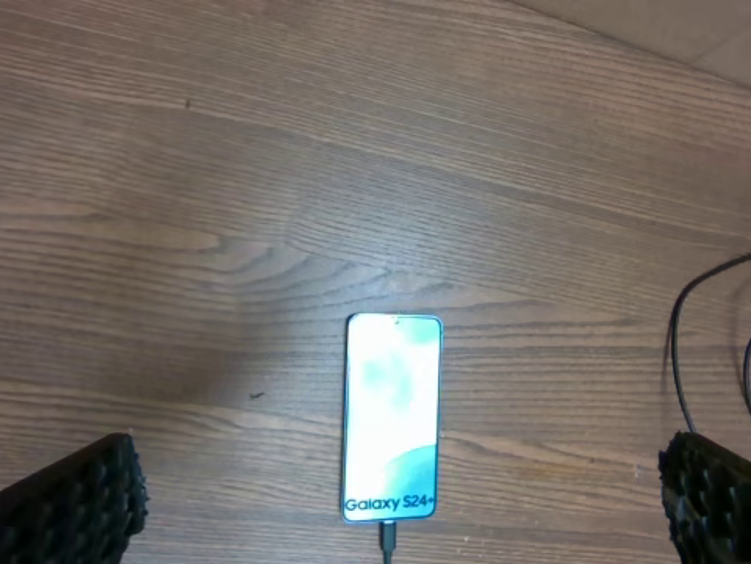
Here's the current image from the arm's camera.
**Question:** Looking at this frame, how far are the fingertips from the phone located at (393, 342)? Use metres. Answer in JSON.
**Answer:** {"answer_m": 0.297}

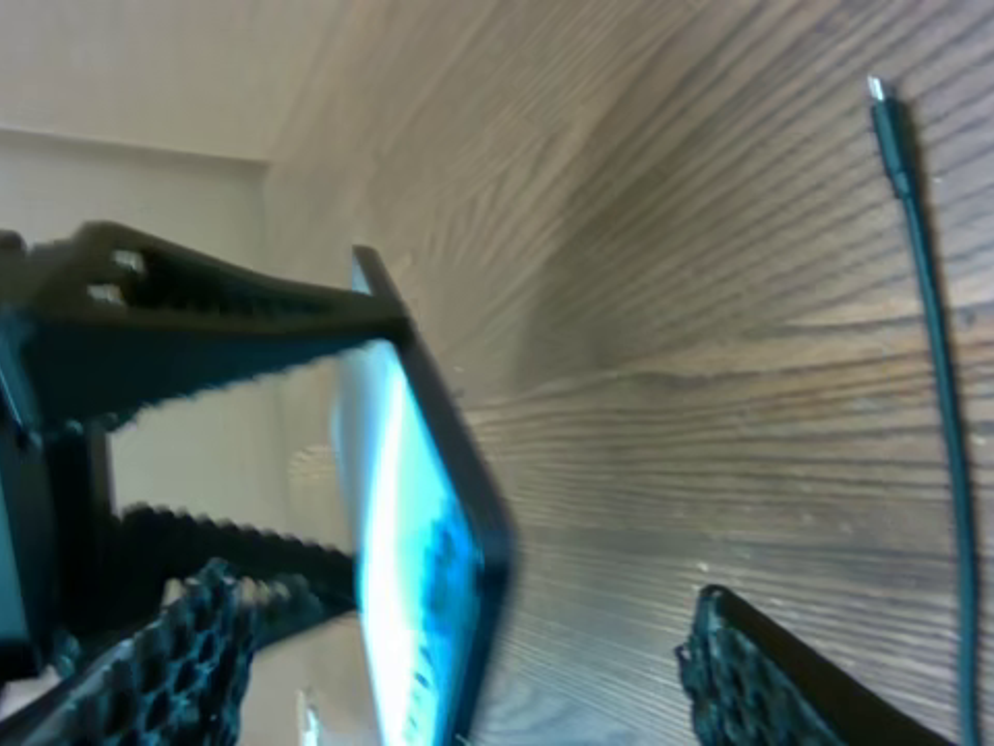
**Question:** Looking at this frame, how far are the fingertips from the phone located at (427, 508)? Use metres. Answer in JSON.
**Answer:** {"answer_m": 0.029}

